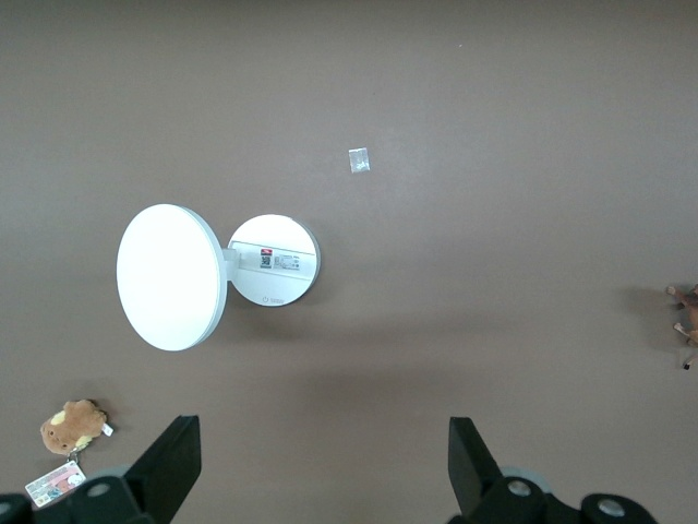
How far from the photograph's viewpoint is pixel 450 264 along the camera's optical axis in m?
0.561

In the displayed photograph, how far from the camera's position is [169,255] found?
0.334m

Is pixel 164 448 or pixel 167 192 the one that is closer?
pixel 164 448

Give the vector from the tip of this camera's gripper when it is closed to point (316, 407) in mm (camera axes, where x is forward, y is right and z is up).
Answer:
(421, -39, -133)

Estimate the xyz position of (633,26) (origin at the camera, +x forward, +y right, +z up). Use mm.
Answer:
(525, 351, 300)

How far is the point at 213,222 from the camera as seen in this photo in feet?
1.877

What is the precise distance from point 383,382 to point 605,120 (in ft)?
1.468

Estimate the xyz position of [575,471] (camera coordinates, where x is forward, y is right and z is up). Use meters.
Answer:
(0.573, 0.305, -0.280)

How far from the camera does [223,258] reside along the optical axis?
1.063 ft

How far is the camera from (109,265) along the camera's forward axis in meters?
0.584

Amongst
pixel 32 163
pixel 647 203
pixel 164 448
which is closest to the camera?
pixel 164 448

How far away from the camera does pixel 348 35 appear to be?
54.3cm

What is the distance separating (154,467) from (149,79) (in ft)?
1.907

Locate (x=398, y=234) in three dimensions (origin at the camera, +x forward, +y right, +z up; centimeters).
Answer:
(56.1, 6.1, 4.3)

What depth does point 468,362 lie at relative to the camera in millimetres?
569

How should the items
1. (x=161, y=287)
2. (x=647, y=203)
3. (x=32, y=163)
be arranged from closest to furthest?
1. (x=161, y=287)
2. (x=647, y=203)
3. (x=32, y=163)

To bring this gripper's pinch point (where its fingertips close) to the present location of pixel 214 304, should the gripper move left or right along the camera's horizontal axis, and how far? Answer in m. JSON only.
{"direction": "left", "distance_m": 0.094}

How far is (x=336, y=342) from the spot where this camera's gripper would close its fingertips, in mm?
415

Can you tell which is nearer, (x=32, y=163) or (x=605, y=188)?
(x=605, y=188)

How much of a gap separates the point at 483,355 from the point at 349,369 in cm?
18.2

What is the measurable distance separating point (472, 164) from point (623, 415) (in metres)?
0.394

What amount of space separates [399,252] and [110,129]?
0.425 m

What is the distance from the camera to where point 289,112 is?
0.555m

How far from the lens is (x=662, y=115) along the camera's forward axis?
53.2 centimetres

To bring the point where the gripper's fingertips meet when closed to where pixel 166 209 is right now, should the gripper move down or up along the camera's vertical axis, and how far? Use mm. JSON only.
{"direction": "up", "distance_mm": 108}

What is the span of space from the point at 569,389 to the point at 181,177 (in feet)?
1.957
